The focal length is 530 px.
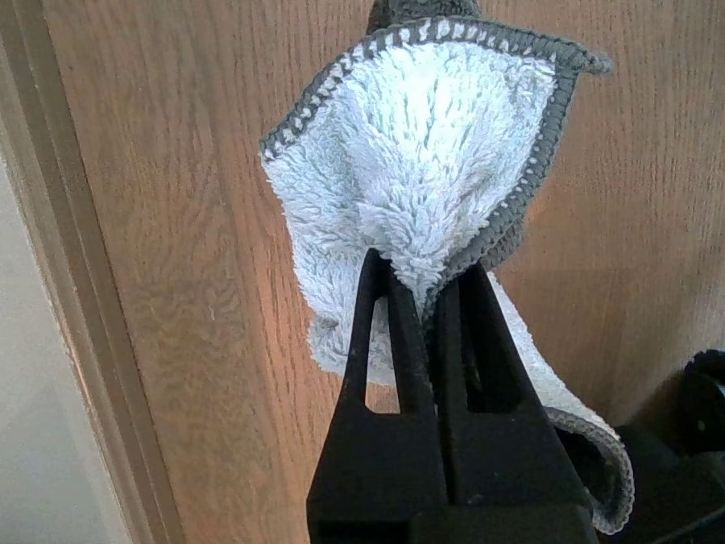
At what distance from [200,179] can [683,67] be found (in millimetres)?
424

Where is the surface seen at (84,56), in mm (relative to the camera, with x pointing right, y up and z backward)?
(-224, 174, -428)

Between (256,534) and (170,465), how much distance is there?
14.9 cm

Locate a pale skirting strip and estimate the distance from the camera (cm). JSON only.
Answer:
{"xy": [60, 222], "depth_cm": 42.8}

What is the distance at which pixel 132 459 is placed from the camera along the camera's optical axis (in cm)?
54.3

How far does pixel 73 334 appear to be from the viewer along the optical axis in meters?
0.45

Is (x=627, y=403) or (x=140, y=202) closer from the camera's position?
(x=140, y=202)

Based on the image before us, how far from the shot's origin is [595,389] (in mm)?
561

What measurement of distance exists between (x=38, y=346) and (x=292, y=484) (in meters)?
0.33

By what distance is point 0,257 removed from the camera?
380 mm

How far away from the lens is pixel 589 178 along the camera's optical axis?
46.9 centimetres

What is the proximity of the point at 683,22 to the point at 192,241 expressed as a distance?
0.46m

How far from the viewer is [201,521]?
0.65m

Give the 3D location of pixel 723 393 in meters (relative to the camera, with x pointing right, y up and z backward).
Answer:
(0.329, -0.111, -0.463)

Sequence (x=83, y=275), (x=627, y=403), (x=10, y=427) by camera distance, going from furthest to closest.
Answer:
(x=627, y=403) > (x=83, y=275) > (x=10, y=427)

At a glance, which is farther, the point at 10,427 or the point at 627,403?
the point at 627,403

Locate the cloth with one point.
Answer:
(422,143)

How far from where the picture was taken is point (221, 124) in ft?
1.49

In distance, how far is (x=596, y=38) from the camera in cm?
42.3
